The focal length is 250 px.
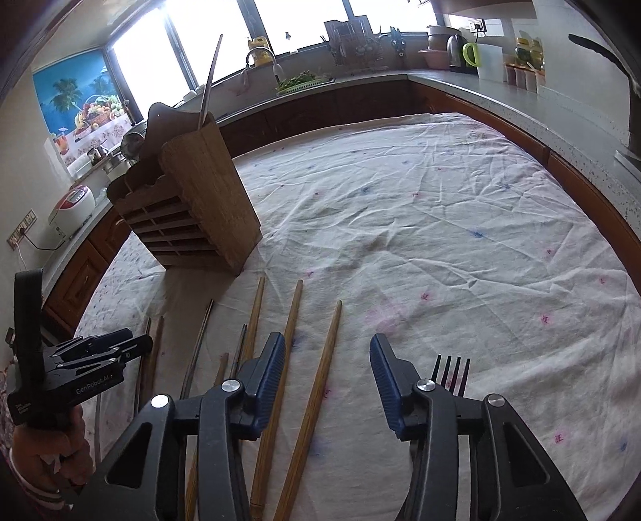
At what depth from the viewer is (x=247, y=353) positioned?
0.163 meters

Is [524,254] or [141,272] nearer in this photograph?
[524,254]

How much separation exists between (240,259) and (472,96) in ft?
1.922

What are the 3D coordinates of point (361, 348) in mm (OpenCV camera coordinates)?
(22, 45, 147)

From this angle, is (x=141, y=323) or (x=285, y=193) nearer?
(x=141, y=323)

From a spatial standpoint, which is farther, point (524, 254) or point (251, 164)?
point (251, 164)

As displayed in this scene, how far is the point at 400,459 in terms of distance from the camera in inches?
3.83

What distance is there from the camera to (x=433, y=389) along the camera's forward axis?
2.72 inches

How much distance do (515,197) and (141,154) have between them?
424 millimetres

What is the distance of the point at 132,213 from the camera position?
197mm

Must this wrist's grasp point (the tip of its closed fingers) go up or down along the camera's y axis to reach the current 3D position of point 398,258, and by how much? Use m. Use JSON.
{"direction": "up", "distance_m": 0.050}

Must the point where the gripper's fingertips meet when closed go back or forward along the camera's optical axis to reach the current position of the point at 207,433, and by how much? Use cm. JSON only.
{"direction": "back", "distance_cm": 7.9}

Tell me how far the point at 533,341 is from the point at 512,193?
170 mm

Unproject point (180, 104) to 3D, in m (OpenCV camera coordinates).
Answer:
(-1.148, -1.346, 1.342)

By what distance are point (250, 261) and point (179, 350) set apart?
108mm

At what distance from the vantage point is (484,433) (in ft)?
0.164

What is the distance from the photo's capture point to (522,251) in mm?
154

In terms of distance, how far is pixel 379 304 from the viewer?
0.164 m

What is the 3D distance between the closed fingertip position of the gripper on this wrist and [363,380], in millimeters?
33

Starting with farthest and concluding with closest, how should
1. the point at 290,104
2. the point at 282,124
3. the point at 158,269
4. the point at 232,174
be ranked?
1. the point at 282,124
2. the point at 290,104
3. the point at 158,269
4. the point at 232,174

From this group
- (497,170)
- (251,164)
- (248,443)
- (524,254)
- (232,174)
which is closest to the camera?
(248,443)

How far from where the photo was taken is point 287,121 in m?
1.023

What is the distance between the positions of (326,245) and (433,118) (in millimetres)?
376

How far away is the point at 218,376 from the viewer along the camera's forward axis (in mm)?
157

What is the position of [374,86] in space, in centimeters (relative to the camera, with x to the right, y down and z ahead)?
(21.9, -85.3, 86.2)

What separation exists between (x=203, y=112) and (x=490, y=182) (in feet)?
0.974

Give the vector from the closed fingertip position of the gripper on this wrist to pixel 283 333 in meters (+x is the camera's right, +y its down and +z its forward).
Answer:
(-0.031, 0.005, 0.040)
